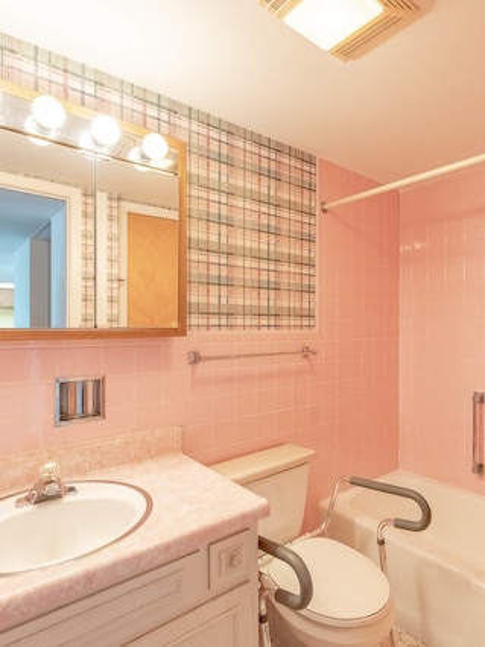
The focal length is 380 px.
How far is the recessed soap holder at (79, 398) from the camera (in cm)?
124.7
